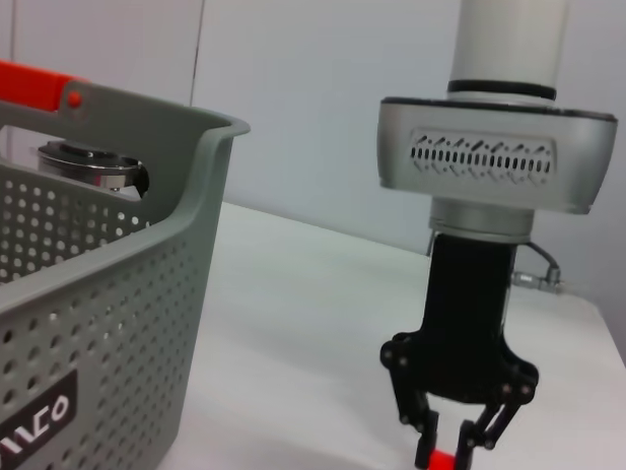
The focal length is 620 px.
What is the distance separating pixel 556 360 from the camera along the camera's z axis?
23.12 inches

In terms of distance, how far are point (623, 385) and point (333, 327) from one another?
0.267m

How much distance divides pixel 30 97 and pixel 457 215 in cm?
26.1

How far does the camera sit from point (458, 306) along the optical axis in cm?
32.0

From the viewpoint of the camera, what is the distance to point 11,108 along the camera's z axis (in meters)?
0.380

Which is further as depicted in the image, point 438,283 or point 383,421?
point 383,421

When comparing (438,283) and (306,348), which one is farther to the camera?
(306,348)

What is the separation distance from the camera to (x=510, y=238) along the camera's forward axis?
30.5 centimetres

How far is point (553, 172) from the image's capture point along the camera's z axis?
0.278 m

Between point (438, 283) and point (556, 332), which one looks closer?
point (438, 283)

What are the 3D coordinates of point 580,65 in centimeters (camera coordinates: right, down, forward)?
(32.0, -20.3, 75.1)

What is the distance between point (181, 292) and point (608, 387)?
42.9 centimetres

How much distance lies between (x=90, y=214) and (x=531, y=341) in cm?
44.5

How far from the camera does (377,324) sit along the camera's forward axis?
58.8 cm

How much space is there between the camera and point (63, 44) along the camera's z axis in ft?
1.937

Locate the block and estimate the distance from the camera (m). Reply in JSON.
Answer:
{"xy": [441, 464], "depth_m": 0.360}

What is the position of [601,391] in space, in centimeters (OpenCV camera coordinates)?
(25.1, 13.6, 54.5)

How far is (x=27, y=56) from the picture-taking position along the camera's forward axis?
1.797ft
